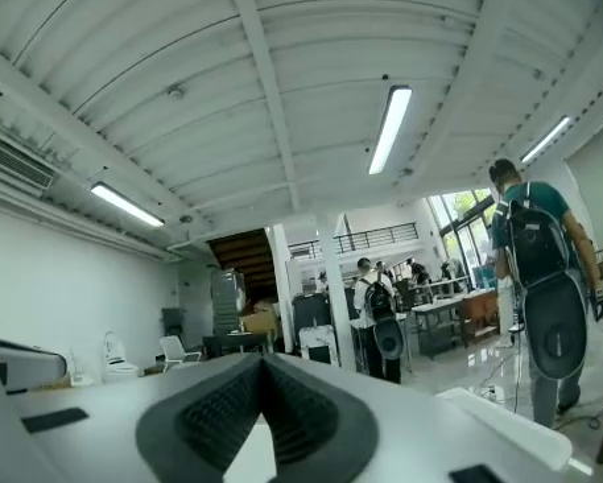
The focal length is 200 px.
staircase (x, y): column 246, row 254
